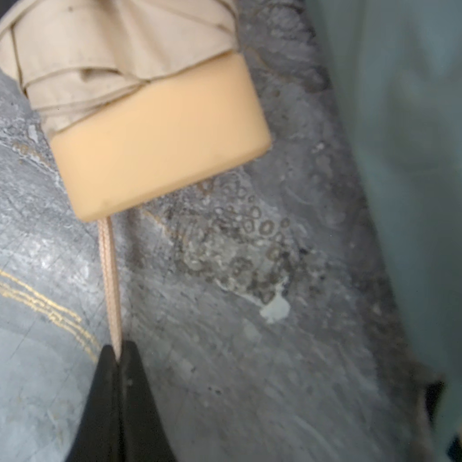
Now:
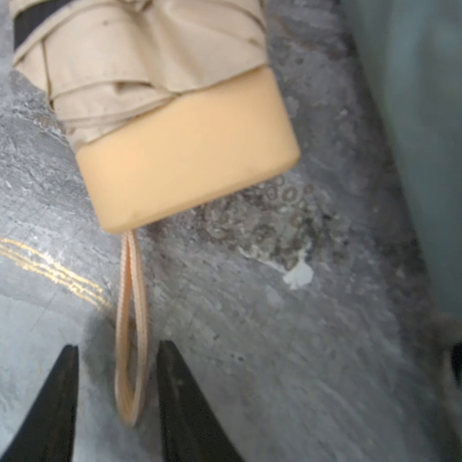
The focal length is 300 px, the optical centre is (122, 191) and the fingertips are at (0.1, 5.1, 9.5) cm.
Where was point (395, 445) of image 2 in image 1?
out of view
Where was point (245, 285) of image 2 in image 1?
[222, 317]
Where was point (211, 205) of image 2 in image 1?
[188, 236]
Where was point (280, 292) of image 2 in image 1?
[257, 326]
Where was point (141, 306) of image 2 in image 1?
[118, 329]
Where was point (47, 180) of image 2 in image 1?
[26, 207]
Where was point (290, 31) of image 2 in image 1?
[267, 63]
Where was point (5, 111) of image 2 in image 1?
out of view
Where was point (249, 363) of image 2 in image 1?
[227, 396]
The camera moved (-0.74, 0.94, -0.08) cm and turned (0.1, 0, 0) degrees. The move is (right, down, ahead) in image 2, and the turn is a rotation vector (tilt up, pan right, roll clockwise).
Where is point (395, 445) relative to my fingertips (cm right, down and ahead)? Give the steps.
Same point in image 1: out of view, so can't triangulate
Depth ≈ 8.4 cm
Right of the camera ≈ 7.7 cm
Down from the camera ≈ 6.7 cm
Offset = (right, down, depth) − fingertips = (7.7, 6.7, 8.4) − (0.1, 5.1, 9.5) = (7.6, 1.6, -1.1) cm
Between the fingers? no
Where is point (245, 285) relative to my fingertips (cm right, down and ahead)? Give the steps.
Same point in image 1: (222, 317)
Lens distortion: small
Corrected for the turn = (222, 317) rotated by (-0.1, 0, 0) degrees = (222, 318)
Shift in y = 318 − 285 = 33 px
Pixels from centre = 318 − 191 = 127 px
Depth = (focal length × move down − pixels from centre × move ahead) / shift = (300 × 0.94 − 127 × (-0.08)) / 33 = (282 − (-10.16)) / 33 = 292.16 / 33 = 8.9 cm
Right of the camera ≈ 3.6 cm
Down from the camera ≈ 2.6 cm
Offset = (right, down, depth) − fingertips = (3.6, 2.6, 8.9) − (0.1, 5.1, 9.5) = (3.5, -2.5, -0.6) cm
Between the fingers? no
